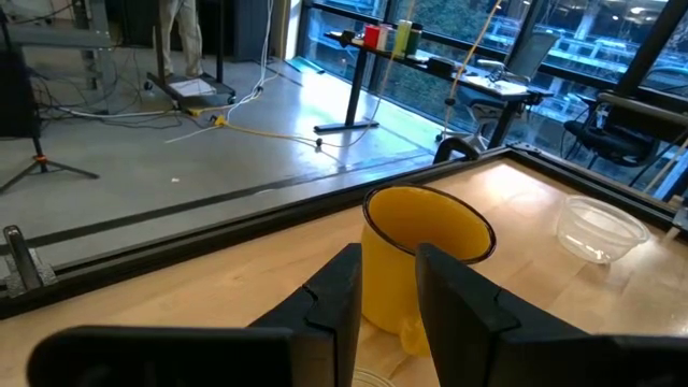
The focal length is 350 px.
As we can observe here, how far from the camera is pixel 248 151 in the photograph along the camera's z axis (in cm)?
223.8

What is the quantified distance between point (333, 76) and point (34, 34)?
2.845m

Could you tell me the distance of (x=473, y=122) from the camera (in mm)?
3036

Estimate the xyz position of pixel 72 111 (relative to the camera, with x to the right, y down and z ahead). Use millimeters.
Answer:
(-1732, -544, 2172)

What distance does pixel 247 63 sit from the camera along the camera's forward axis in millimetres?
3894

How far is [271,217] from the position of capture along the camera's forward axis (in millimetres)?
381

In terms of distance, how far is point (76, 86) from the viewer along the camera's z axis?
2513 mm

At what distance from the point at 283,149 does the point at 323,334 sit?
7.740 feet

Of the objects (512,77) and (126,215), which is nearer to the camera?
(126,215)

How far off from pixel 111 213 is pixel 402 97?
2879 mm

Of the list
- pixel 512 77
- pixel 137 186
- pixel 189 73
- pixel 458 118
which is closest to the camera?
pixel 137 186

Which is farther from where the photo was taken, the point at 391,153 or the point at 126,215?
the point at 391,153

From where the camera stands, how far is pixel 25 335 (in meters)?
0.233

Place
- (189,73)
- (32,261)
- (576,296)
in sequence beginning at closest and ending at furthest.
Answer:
(32,261)
(576,296)
(189,73)

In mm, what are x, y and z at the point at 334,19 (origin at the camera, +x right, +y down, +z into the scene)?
(-134, -1965, 3833)

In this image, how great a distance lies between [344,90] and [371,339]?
388.4 centimetres

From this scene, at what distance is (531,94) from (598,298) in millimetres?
1855

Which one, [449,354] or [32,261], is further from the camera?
[32,261]

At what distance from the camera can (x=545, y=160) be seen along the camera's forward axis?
0.760 metres

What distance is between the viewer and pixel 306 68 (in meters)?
4.264

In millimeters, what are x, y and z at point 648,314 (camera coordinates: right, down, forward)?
(345, 134, 394)

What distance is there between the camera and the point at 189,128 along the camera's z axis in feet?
7.686

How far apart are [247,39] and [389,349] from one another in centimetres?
383.5
